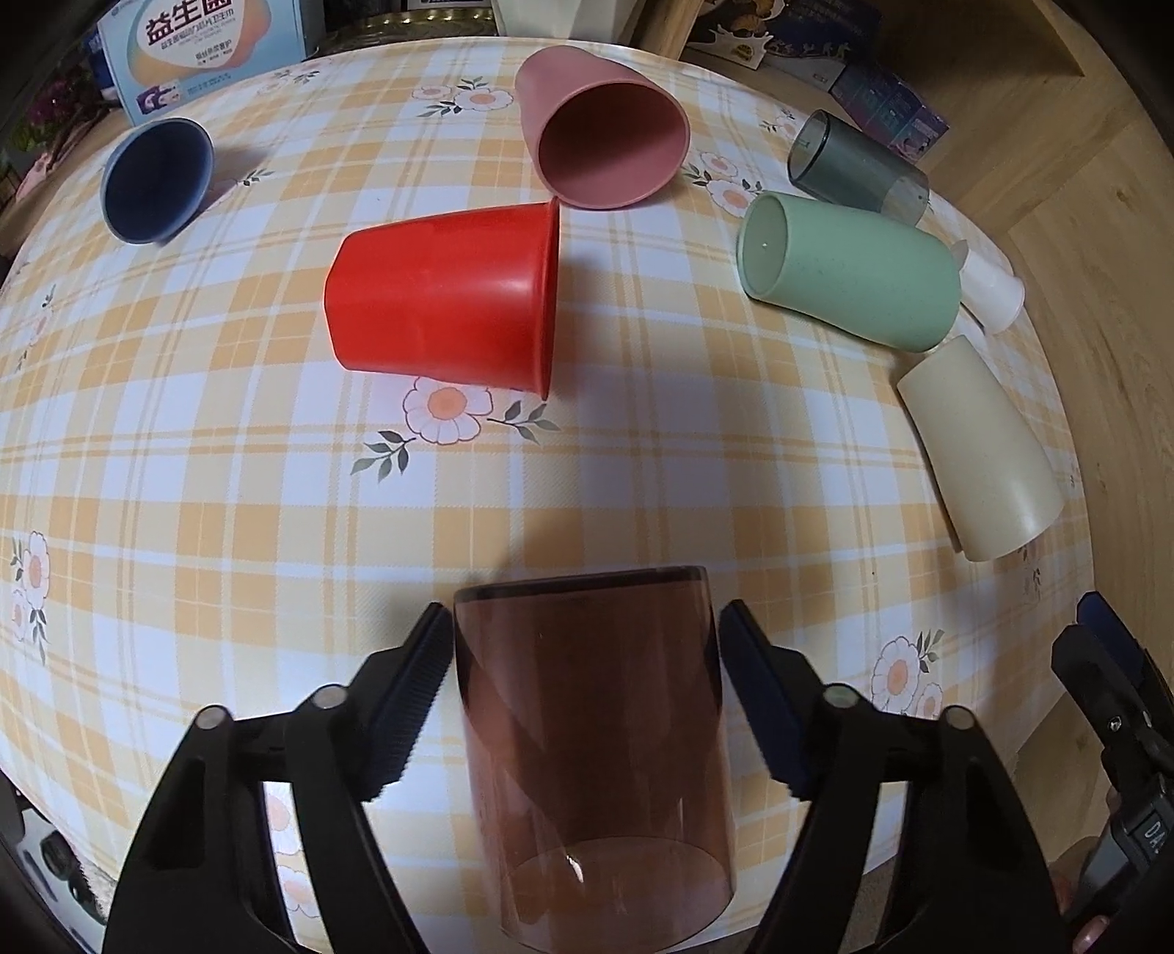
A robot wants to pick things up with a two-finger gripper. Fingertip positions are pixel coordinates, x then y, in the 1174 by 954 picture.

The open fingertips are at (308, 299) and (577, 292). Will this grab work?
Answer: Yes

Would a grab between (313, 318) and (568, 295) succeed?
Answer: Yes

